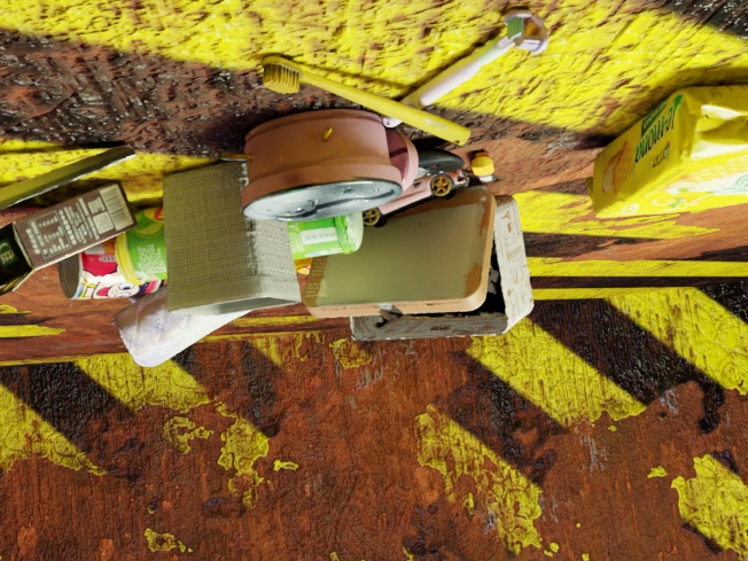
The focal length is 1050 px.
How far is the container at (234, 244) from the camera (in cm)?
86.8
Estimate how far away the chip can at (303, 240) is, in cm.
95.7
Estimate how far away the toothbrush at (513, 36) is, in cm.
66.0
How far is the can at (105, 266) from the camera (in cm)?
109.7
